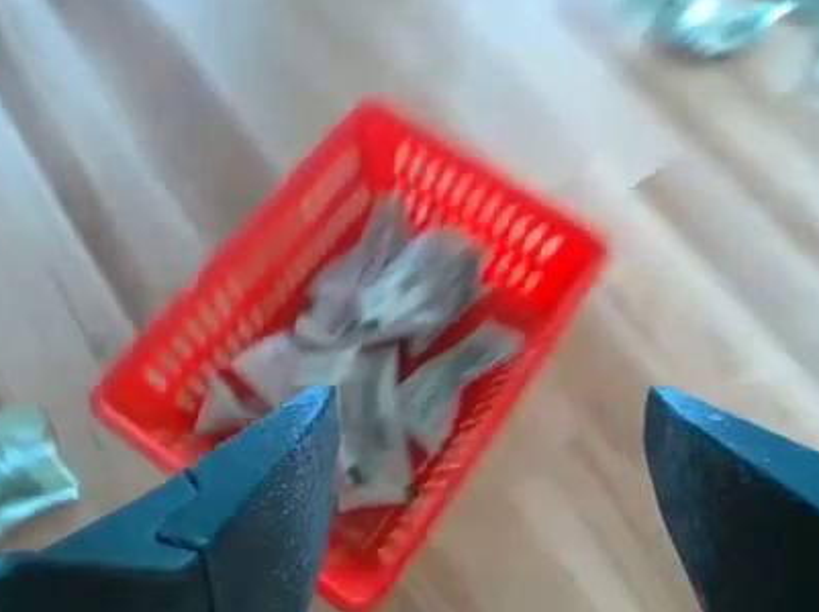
### Say the move that gets the fingers lined up with the red basket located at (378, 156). Give it in millimetres. Answer in a sentence.
Move 36mm to the left and 14mm up to align with the red basket.

### Give the along-axis distance from the fingertip plane to the red basket. Give it in millimetres. Tell me briefly.
183mm ahead.

